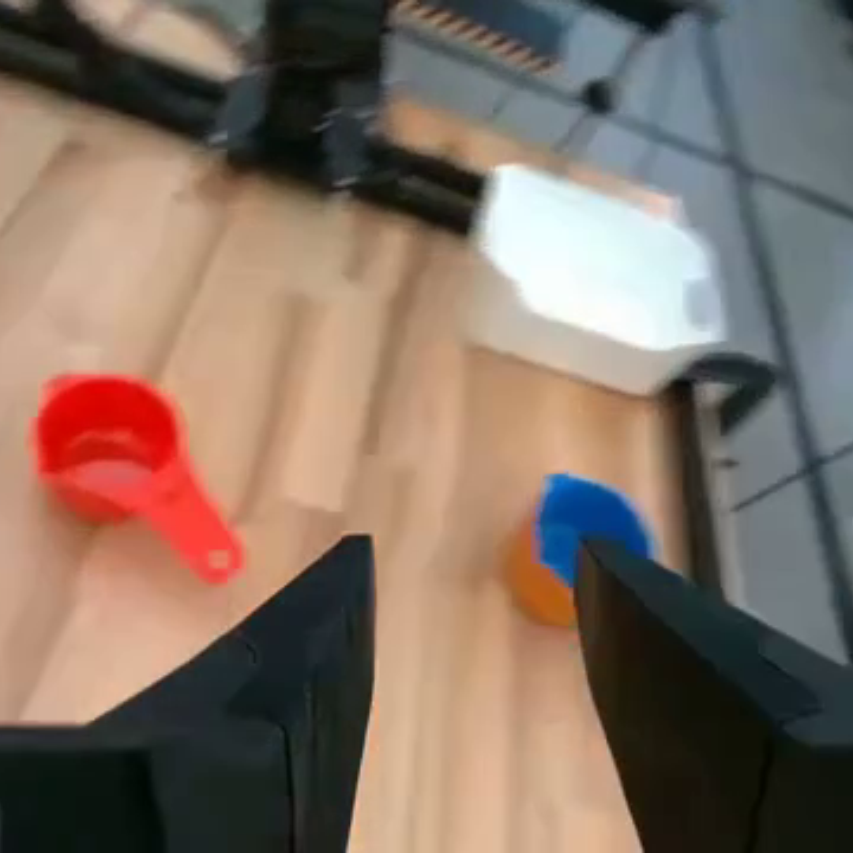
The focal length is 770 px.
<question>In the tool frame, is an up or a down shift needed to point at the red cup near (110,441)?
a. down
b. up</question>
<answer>a</answer>
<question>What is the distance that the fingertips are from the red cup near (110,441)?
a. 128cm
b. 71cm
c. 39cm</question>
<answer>c</answer>
